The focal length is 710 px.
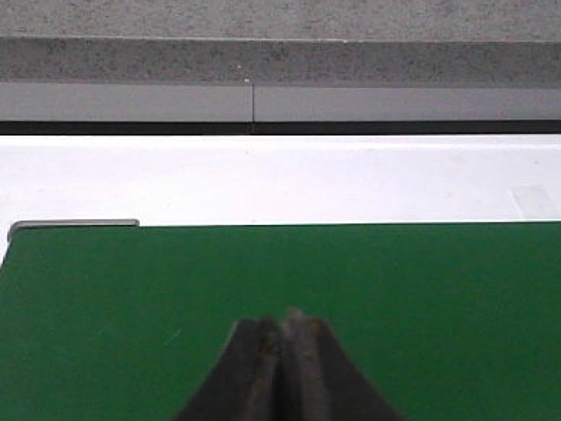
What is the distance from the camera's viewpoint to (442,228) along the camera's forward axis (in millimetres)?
447

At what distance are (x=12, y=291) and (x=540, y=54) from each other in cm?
44.7

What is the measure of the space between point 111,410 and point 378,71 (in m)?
0.37

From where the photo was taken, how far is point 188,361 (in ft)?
1.20

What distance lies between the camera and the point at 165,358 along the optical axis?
36.6 cm

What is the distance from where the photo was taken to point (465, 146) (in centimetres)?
63.4

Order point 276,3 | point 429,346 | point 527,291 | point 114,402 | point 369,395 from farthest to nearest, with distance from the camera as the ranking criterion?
point 276,3 > point 527,291 > point 429,346 > point 114,402 > point 369,395

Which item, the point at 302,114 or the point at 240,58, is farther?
the point at 302,114

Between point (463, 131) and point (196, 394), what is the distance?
1.960 ft

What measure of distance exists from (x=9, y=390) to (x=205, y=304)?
108 millimetres

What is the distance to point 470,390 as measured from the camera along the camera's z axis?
356 mm

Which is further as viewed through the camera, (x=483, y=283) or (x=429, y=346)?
(x=483, y=283)

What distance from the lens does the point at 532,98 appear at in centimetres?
62.6

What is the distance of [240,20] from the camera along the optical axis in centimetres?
59.6

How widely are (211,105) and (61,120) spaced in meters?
0.13

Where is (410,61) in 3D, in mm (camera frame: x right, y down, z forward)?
(108, -124, 588)

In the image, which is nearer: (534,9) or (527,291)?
(527,291)

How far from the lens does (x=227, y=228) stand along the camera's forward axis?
0.44m

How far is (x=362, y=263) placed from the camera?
1.386 feet

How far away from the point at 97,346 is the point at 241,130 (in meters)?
0.31

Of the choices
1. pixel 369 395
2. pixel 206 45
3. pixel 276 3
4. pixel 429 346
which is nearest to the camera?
pixel 369 395

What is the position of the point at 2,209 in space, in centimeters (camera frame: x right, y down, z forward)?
(-21.6, -0.1, 55.0)

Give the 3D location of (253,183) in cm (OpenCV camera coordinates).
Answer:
(-2.3, -2.2, 58.5)
